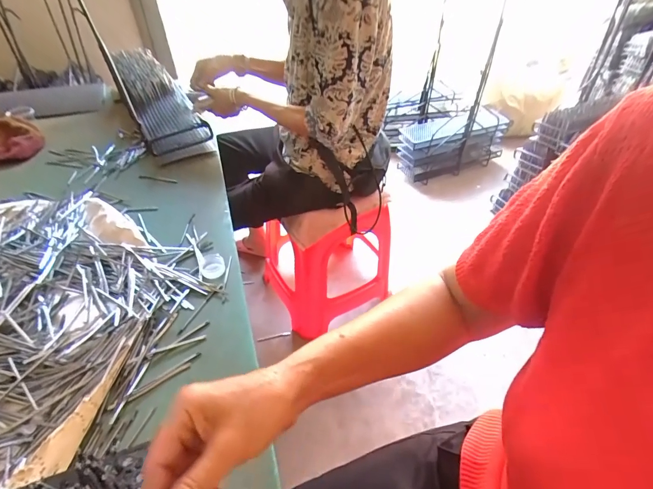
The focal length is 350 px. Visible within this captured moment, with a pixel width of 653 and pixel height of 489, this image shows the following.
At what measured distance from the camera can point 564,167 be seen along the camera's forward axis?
0.791 ft

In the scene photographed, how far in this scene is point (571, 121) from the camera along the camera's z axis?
138.1 cm

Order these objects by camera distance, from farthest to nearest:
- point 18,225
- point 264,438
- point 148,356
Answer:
point 18,225 > point 148,356 > point 264,438

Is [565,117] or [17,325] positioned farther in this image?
[565,117]

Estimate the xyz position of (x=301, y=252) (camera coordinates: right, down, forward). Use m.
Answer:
(-0.072, 0.021, 0.997)

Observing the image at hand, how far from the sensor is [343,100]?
0.71 meters

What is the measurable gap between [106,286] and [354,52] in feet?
1.95

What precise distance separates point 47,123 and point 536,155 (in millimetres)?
1786

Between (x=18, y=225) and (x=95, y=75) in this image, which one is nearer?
(x=18, y=225)

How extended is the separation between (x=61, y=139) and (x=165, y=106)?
0.39 meters

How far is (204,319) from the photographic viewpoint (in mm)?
543

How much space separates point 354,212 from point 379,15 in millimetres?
455

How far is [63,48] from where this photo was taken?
155.3 cm

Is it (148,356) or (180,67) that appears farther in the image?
(180,67)

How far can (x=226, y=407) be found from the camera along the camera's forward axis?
247mm

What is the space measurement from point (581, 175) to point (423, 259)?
185.3 centimetres

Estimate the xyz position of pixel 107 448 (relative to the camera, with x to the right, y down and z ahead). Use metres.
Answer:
(-0.252, 0.236, 0.409)

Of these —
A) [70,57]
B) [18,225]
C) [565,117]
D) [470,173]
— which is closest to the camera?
[18,225]

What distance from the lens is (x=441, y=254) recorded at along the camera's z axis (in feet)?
6.76

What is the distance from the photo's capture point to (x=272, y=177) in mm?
908

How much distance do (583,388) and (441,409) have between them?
3.140 feet

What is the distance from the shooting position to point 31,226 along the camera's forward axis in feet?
2.22

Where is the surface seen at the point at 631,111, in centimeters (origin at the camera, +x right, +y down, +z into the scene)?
(17.6, -7.7, 20.4)
